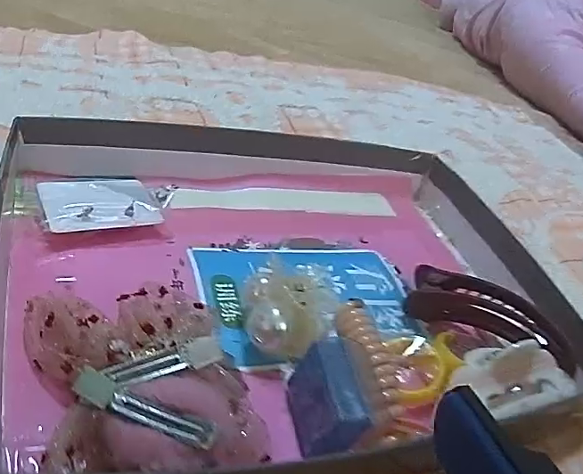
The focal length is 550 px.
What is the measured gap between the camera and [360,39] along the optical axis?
887 millimetres

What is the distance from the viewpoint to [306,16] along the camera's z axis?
3.029 ft

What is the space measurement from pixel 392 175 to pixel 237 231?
145mm

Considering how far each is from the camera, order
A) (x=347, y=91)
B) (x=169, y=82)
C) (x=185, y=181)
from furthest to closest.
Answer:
(x=347, y=91) > (x=169, y=82) > (x=185, y=181)

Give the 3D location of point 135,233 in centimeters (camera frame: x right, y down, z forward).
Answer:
(-8.3, -0.2, 28.6)

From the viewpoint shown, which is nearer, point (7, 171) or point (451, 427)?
point (451, 427)

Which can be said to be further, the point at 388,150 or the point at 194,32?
the point at 194,32

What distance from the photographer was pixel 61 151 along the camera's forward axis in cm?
30.2

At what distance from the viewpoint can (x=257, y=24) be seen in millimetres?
771

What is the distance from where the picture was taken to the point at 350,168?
390 mm

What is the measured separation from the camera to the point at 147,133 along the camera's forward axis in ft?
1.056

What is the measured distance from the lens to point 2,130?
0.336 m

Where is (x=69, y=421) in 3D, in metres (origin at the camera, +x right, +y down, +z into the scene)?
(-0.074, 0.063, 0.168)

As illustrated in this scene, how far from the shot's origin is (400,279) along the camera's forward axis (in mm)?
325

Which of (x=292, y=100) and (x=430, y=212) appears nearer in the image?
(x=430, y=212)

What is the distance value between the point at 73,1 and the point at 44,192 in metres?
0.527

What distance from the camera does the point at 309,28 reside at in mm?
846

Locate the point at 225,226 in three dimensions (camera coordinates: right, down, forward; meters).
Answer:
(-0.038, -0.006, 0.318)

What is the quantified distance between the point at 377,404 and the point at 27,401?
13.5 cm

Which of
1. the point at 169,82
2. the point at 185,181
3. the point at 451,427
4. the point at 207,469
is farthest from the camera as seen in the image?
the point at 169,82

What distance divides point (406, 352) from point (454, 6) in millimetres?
1330

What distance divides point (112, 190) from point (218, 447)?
0.170m
